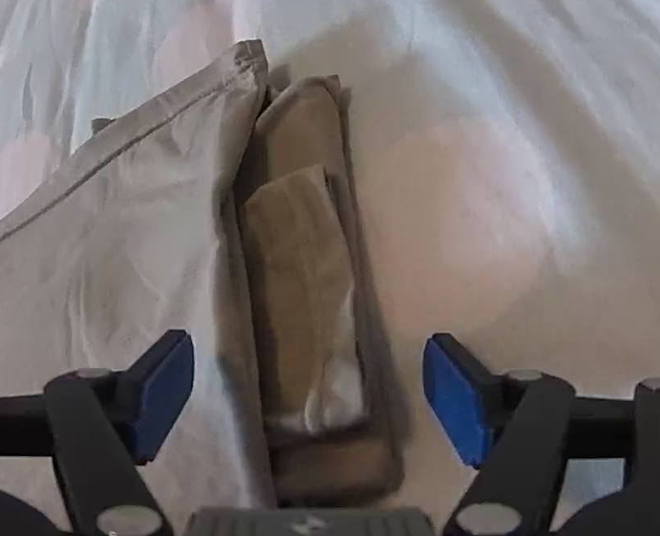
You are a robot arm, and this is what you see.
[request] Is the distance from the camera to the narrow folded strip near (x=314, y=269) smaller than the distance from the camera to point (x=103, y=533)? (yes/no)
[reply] No.
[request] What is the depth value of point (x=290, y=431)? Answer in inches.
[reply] Somewhere near 6.5 in.
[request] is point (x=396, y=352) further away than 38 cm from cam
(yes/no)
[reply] No.
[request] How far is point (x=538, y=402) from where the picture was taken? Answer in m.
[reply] It's roughly 0.086 m from the lens.
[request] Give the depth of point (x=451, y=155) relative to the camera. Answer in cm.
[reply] Approximately 18.6 cm.
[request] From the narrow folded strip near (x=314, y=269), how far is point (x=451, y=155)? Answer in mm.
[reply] About 55 mm apart.
